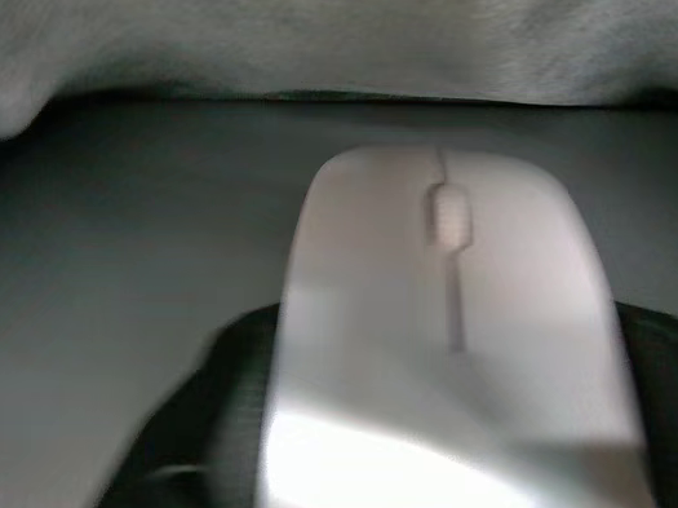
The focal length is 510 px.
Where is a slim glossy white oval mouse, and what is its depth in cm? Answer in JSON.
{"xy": [452, 431], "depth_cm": 6.9}
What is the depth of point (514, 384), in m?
0.073
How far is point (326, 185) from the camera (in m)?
0.098
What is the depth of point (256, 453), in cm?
6.6
